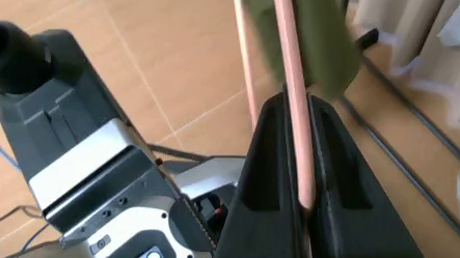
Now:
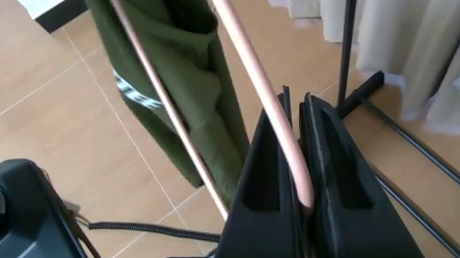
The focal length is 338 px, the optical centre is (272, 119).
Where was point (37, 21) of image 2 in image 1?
out of view
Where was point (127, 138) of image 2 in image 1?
[133, 68]
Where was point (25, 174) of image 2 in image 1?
[66, 39]
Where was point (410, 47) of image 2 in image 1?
[405, 2]
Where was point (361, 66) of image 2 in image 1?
[359, 22]
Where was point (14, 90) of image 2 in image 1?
[27, 15]
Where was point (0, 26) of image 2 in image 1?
out of view
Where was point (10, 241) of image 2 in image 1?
[53, 84]
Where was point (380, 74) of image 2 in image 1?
[375, 31]
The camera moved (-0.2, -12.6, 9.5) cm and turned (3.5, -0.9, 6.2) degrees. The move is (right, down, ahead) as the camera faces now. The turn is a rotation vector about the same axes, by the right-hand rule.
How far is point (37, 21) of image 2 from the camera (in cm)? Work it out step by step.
In image 1: out of view, so can't triangulate
Estimated depth ~ 142.4 cm
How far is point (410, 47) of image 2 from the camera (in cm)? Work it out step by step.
In image 1: (405, 2)
Lens distortion: small
Corrected for the turn = (405, 2) rotated by (-3.5, 0.9, -6.2) degrees = (396, 10)
Disparity in y = 10 - 47 = -37 px
Pixels from centre = 10 - 119 = -109 px
Depth = (focal length * move down - pixels from centre * move ahead) / disparity = (338 * (-12.6) - (-109) * 9.5) / (-37) = (-4258.8 - (-1035.5)) / (-37) = -3223.3 / (-37) = 87.1 cm
